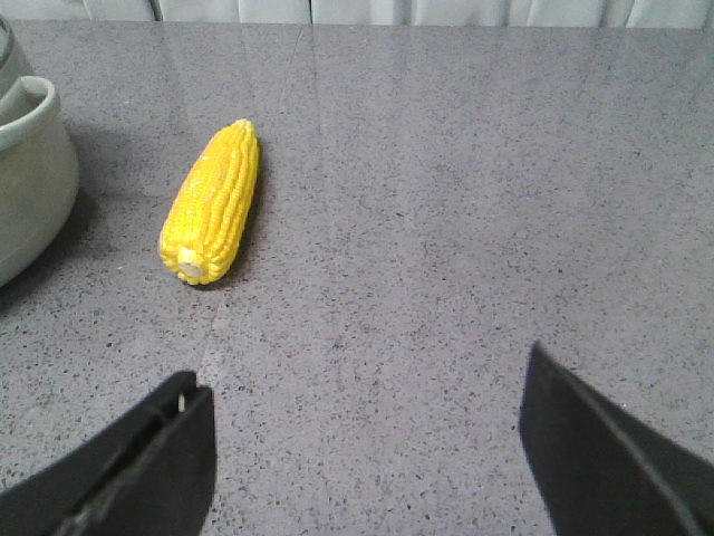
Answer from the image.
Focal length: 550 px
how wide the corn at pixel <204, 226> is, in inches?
Maybe 2 inches.
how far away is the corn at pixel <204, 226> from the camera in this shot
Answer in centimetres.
It's about 37 centimetres away.
